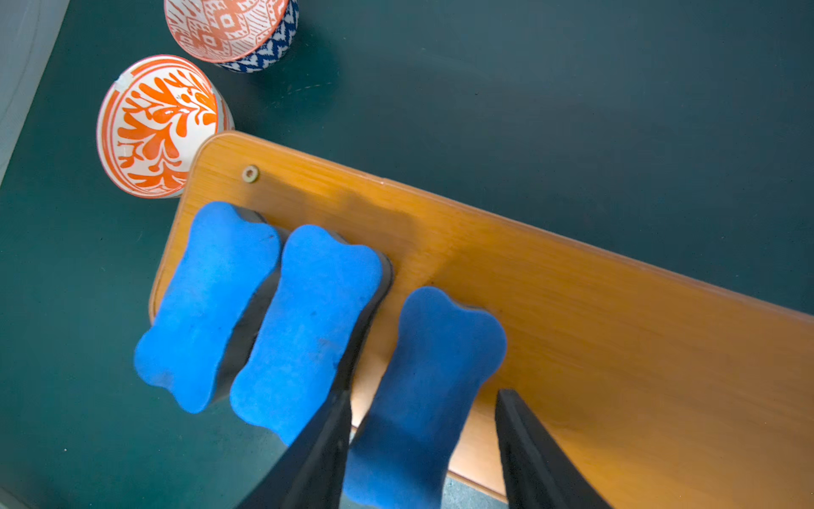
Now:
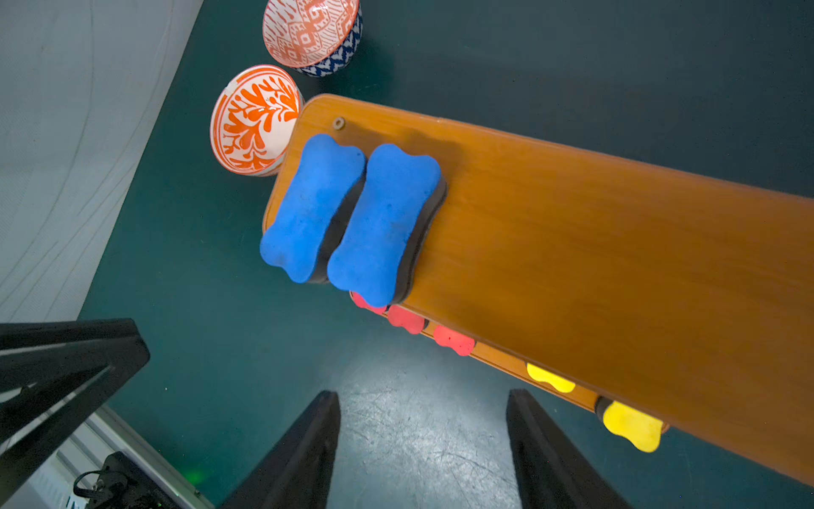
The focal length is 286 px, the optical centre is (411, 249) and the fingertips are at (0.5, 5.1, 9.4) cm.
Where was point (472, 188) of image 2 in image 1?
[424, 274]
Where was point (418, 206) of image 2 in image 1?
[354, 316]
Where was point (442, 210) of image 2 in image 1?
[388, 301]
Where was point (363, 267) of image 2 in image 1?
[280, 396]
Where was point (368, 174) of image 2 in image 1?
[284, 268]
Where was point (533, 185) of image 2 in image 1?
[498, 275]
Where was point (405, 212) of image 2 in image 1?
[336, 324]
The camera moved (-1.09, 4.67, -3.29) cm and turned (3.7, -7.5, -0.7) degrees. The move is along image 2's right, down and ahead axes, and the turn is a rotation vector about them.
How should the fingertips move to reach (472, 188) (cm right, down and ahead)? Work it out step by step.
Same point in image 1: (424, 274)
Lens distortion: small
Without the rotation = (424, 274) rotated by (-3.7, 7.5, 0.7) degrees = (462, 294)
Shift in y = 294 - 188 = 106 px
Pixels from centre = 294 - 249 = 45 px
Depth = (focal length · move down - pixels from centre · move ahead) / shift = (286 · 4.67 - 45 · (-3.29)) / 106 = (1335.62 - (-148.05)) / 106 = 1483.67 / 106 = 14.0 cm
Right of the camera ≈ 3.0 cm
Down from the camera ≈ -2.8 cm
From the fingertips = (right, down, depth) - fingertips = (3.0, -2.8, 14.0) - (0.5, 5.1, 9.4) = (2.5, -7.9, 4.6) cm
Is that point where the fingertips would close? no
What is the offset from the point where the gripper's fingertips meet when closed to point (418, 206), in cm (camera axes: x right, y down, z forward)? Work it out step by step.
Same point in image 1: (354, 316)
Lens distortion: small
Without the rotation = (354, 316) rotated by (-3.7, 7.5, 0.7) degrees = (391, 334)
Shift in y = 334 - 206 = 128 px
Pixels from centre = 334 - 249 = 85 px
Depth = (focal length · move down - pixels from centre · move ahead) / shift = (286 · 4.67 - 85 · (-3.29)) / 128 = (1335.62 - (-279.65)) / 128 = 1615.27 / 128 = 12.6 cm
Right of the camera = (x - centre x) · depth / focal length = (418 - 411) · 12.6 / 286 = 0.3 cm
Down from the camera = (y - centre y) · depth / focal length = (206 - 249) · 12.6 / 286 = -1.9 cm
From the fingertips = (right, down, depth) - fingertips = (0.3, -1.9, 12.6) - (0.5, 5.1, 9.4) = (-0.2, -7.0, 3.2) cm
Is that point where the fingertips would close? no
